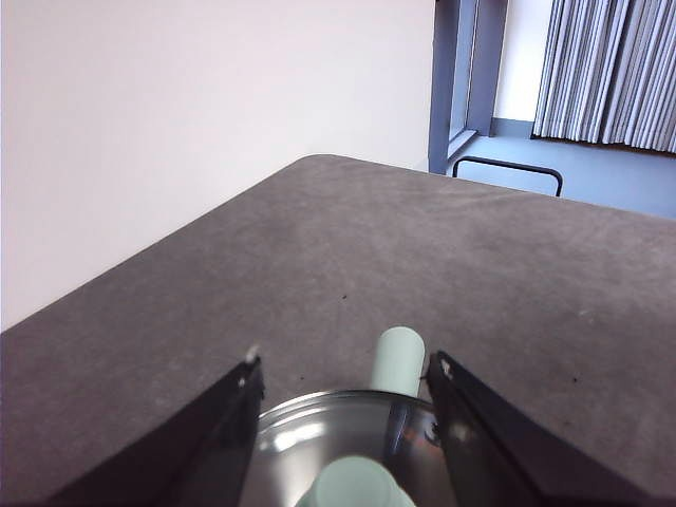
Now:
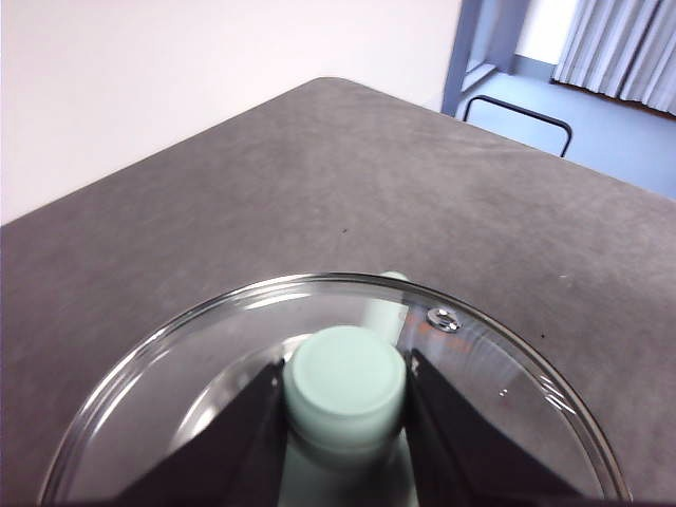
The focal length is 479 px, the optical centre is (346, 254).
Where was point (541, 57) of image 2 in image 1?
[518, 117]
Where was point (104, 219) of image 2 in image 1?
[93, 320]
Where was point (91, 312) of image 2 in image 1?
[79, 420]
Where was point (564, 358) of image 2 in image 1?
[604, 401]
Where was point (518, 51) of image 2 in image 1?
[495, 114]
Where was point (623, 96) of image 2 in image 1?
[605, 140]
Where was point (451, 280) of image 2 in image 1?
[464, 333]
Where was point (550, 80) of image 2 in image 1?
[531, 136]
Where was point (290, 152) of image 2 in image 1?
[281, 228]
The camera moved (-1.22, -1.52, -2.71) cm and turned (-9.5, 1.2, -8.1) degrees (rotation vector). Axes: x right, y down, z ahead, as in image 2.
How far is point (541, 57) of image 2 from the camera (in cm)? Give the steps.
In image 1: (518, 117)
Lens distortion: small
With the camera's turn undone = (518, 117) rotated by (9.5, -1.2, 8.1) degrees = (541, 55)
Shift in y = 55 - 57 = -2 px, too small to triangulate
Estimated depth ≈ 320.2 cm
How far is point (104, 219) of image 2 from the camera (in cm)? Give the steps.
In image 1: (93, 320)
Lens distortion: small
With the camera's turn undone = (93, 320) rotated by (9.5, -1.2, 8.1) degrees = (80, 203)
Shift in x = 80 - 104 = -24 px
Pixels from centre = 80 - 346 = -266 px
Depth = (focal length × move right - pixels from centre × move ahead) / shift = (479 × (-1.22) - (-266) × (-2.71)) / (-24) = (-584.38 - 720.86) / (-24) = -1305.24 / (-24) = 54.4 cm
